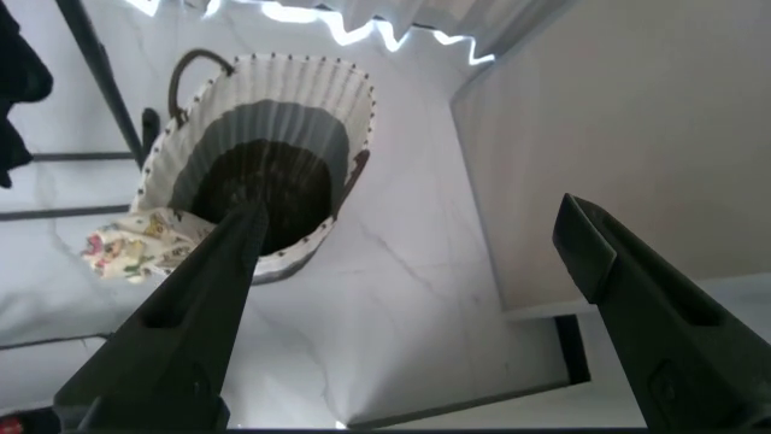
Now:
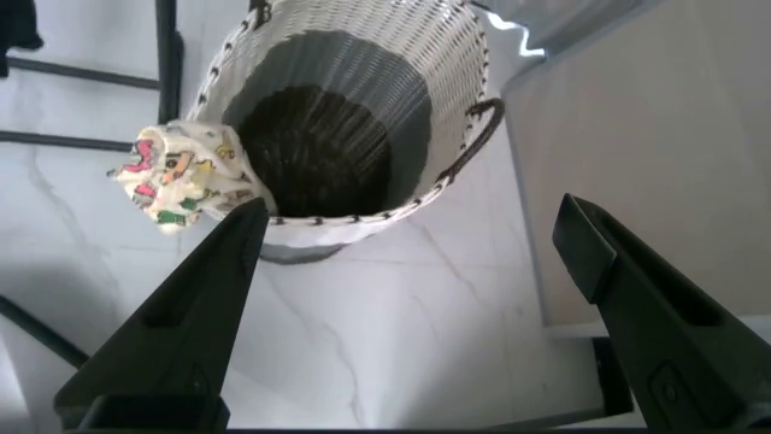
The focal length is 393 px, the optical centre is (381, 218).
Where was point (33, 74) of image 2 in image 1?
[46, 164]
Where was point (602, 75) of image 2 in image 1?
[526, 82]
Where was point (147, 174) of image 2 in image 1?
[100, 254]
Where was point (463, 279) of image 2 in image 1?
[419, 278]
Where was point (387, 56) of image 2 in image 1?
[309, 110]
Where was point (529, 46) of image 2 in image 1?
[476, 55]
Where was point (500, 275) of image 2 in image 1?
[456, 271]
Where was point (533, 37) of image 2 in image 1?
[478, 47]
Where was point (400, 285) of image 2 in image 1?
[360, 290]
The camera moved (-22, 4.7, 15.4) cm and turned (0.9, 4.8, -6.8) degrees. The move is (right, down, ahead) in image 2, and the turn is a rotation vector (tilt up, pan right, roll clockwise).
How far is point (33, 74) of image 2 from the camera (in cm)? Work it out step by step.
Same point in image 1: (46, 164)
Lens distortion: small
Corrected for the turn = (46, 164) rotated by (-0.9, -4.8, 6.8) degrees = (-5, 122)
Parallax in y = 122 - 74 = 48 px
Pixels from centre = 122 - 218 = -96 px
Depth = (focal length * move down - pixels from centre * move ahead) / parallax = (393 * 4.7 - (-96) * 15.4) / 48 = (1847.1 - (-1478.4)) / 48 = 3325.5 / 48 = 69.3 cm
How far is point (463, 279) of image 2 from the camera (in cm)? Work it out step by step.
Same point in image 1: (419, 278)
Lens distortion: small
Corrected for the turn = (419, 278) rotated by (-0.9, -4.8, 6.8) degrees = (378, 286)
Parallax in x = 378 - 463 = -85 px
Pixels from centre = 378 - 381 = -3 px
Depth = (focal length * move right - pixels from centre * move ahead) / parallax = (393 * (-22) - (-3) * 15.4) / (-85) = (-8646 - (-46.2)) / (-85) = -8599.8 / (-85) = 101.2 cm
